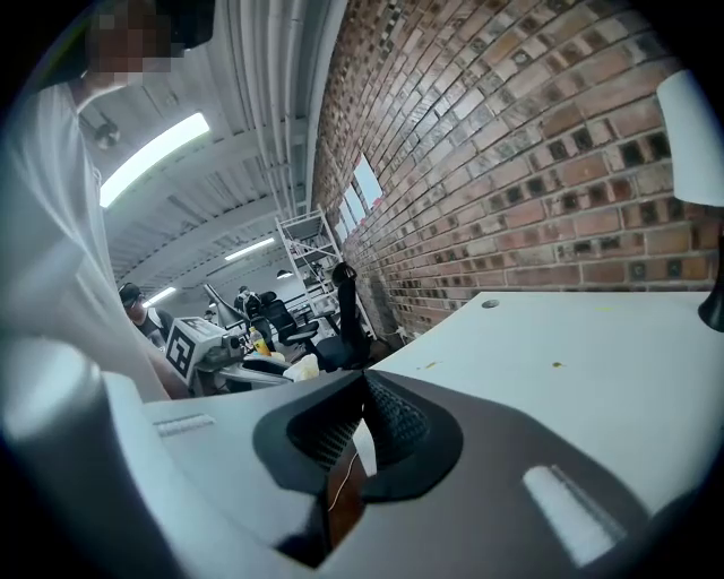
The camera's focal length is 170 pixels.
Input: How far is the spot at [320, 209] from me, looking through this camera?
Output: around 2.139 metres
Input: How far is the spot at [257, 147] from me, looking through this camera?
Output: around 1.427 metres
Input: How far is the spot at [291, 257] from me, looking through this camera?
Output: around 2.029 metres
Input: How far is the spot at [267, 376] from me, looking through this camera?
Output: around 0.178 metres
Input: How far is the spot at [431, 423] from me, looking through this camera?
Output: around 0.047 metres
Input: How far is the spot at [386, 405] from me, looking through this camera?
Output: around 0.073 metres
